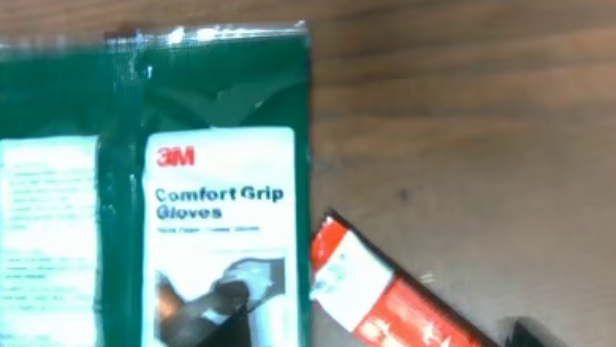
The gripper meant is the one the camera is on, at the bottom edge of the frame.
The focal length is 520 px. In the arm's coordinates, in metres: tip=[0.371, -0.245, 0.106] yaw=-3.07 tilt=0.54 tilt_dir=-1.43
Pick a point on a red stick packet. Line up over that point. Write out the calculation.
Red stick packet: at (377, 303)
Going straight down, the gripper lands at: (382, 268)
Error right in the picture ≈ -0.002 m
Error up in the picture ≈ -0.015 m
Picture right, in the arm's axes = (cos(yaw), sin(yaw)) = (cos(-3.07), sin(-3.07)) = (-0.997, -0.072)
Picture up, in the arm's axes = (-sin(yaw), cos(yaw)) = (0.072, -0.997)
Move = error right × picture right + error up × picture up = -0.002 × (-0.997, -0.072) + (-0.015) × (0.072, -0.997) = (0.001, 0.015) m
Target = tip + move = (0.371, -0.245) + (0.001, 0.015) = (0.372, -0.230) m
Length of the move = √(0.001² + 0.015²) = 0.015 m
Lined up already (within 0.02 m)? 0.015 < 0.02, so yes
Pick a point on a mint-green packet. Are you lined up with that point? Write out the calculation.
Mint-green packet: at (149, 152)
Going straight down, the gripper lands at: (382, 268)
Error right in the picture ≈ -0.094 m
Error up in the picture ≈ 0.045 m
Picture right, in the arm's axes = (cos(yaw), sin(yaw)) = (cos(-3.07), sin(-3.07)) = (-0.997, -0.072)
Picture up, in the arm's axes = (-sin(yaw), cos(yaw)) = (0.072, -0.997)
Move = error right × picture right + error up × picture up = -0.094 × (-0.997, -0.072) + 0.045 × (0.072, -0.997) = (0.097, -0.038) m
Target = tip + move = (0.371, -0.245) + (0.097, -0.038) = (0.468, -0.283) m
Length of the move = √(0.097² + (-0.038)²) = 0.104 m
Lined up (within 0.02 m)? 0.104 ≥ 0.02, so no
